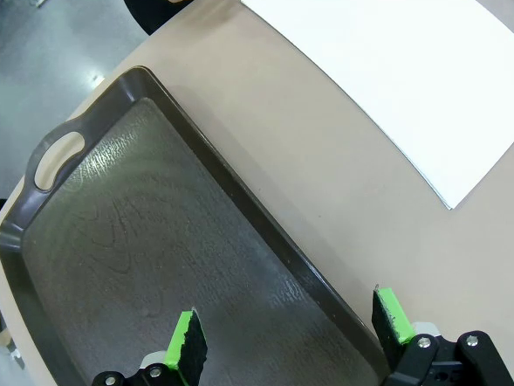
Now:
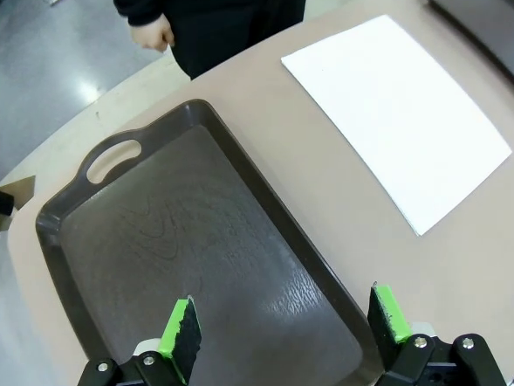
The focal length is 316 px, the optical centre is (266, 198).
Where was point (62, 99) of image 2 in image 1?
[62, 96]
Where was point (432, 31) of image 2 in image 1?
out of view
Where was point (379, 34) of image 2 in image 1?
out of view
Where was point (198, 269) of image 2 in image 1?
[157, 282]
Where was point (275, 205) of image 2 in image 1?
[238, 190]
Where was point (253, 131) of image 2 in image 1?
[210, 93]
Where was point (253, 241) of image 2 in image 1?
[218, 241]
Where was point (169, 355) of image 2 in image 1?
on the gripper
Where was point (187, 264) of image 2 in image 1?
[143, 276]
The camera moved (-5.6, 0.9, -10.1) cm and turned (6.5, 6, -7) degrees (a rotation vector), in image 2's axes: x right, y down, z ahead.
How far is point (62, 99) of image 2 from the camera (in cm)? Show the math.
Match in image 1: (62, 96)
Lens distortion: too large to triangulate
Estimated depth ≈ 155.2 cm
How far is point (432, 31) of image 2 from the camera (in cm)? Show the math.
Match in image 1: out of view, so can't triangulate
Estimated depth ≈ 42.9 cm
